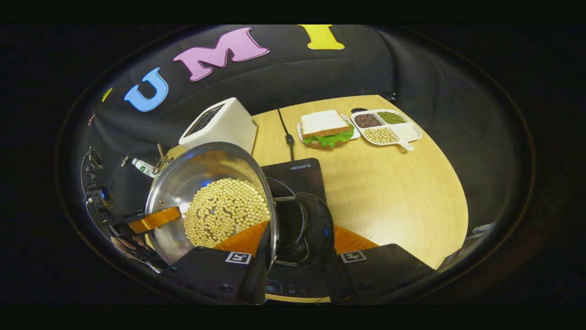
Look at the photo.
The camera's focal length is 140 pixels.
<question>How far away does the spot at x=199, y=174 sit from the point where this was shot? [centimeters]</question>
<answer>approx. 21.4 centimeters</answer>
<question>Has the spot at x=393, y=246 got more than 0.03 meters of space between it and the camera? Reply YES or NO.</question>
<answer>YES</answer>
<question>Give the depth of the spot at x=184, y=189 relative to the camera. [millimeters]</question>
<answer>approx. 206 millimeters</answer>
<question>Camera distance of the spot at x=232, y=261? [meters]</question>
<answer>approx. 0.061 meters</answer>
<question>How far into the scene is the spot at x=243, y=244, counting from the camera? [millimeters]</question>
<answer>approx. 93 millimeters</answer>
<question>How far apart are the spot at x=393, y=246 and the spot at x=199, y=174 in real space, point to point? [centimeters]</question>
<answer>approx. 29.5 centimeters</answer>
